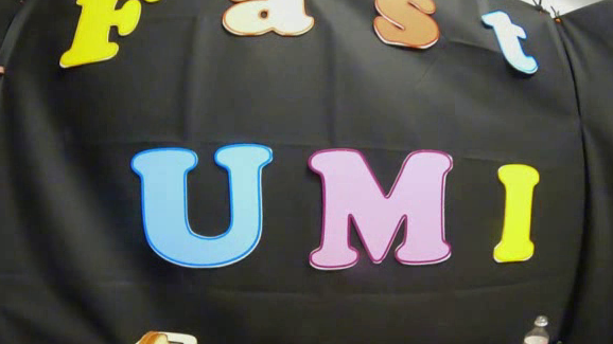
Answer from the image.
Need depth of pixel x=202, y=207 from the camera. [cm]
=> Roughly 73.2 cm from the viewpoint.
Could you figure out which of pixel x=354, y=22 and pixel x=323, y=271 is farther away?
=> Probably pixel x=354, y=22.
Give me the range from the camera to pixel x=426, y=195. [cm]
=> Somewhere near 78.5 cm.
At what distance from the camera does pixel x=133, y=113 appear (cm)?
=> Roughly 75.1 cm from the viewpoint.
